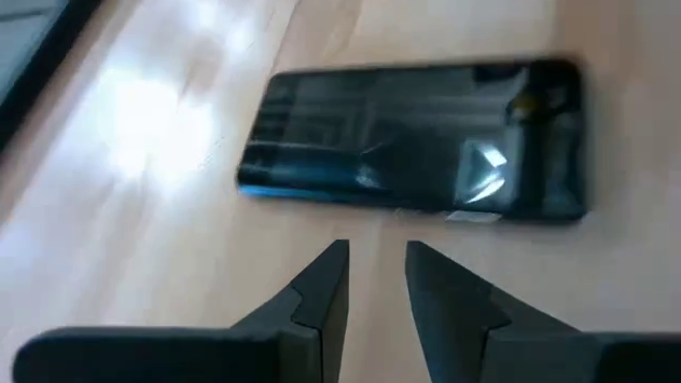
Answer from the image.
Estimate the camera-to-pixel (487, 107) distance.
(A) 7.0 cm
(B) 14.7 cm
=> (B)
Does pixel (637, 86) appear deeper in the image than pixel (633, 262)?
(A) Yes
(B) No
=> (A)
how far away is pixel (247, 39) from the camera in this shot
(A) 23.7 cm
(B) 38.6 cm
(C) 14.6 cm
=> (A)
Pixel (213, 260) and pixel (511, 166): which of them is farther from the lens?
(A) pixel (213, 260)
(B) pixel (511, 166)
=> (A)
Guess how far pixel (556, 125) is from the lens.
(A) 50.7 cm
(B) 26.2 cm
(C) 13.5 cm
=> (C)
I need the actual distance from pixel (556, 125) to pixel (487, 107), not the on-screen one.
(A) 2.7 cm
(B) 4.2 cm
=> (A)
